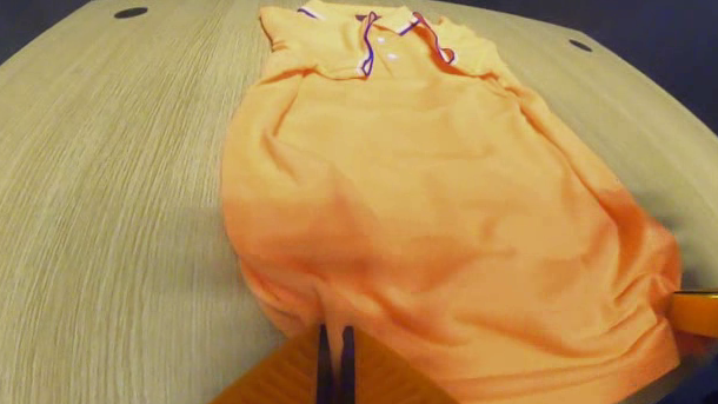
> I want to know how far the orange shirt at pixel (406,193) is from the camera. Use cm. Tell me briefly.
Its depth is about 24.1 cm.
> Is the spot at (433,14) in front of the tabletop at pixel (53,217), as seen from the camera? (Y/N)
N
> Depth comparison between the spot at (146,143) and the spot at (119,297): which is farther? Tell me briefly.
The spot at (146,143) is the more distant one.
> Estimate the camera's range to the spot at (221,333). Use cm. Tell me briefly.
About 16.0 cm from the camera.
